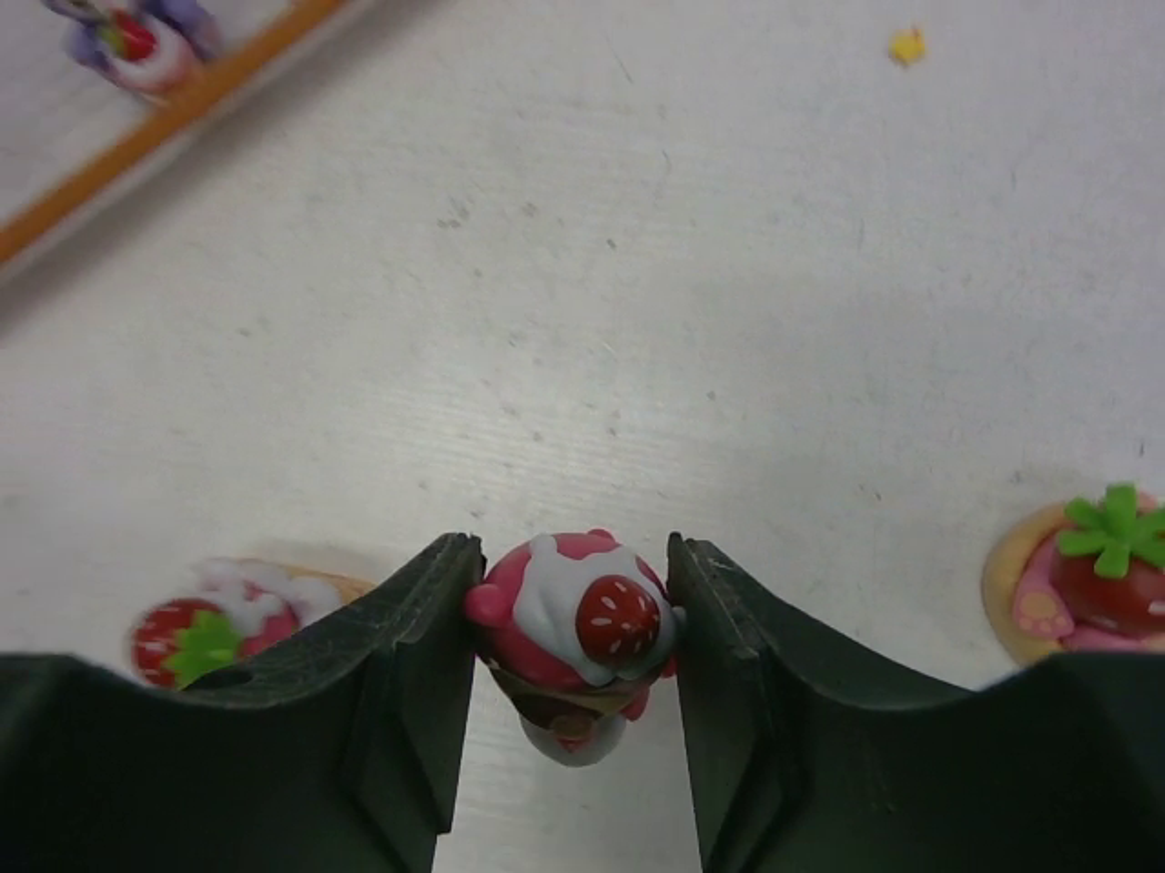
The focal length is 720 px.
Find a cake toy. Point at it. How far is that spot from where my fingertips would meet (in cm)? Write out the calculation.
Where the fingertips would meet: pixel (564, 524), depth ≈ 14.9 cm
Cake toy: pixel (576, 619), depth ≈ 11.2 cm
Ahead = object depth - fingertip depth = 11.2 - 14.9 = -3.7 cm
Right of the fingertips ≈ 0.3 cm
Down from the fingertips ≈ 1.0 cm
Distance = sqrt(ahead^2 + right^2 + down^2) = sqrt((-3.7)^2 + 0.3^2 + 1.0^2) = 3.8 cm
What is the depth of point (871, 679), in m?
0.07
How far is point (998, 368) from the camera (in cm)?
22.3
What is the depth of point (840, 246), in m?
0.23
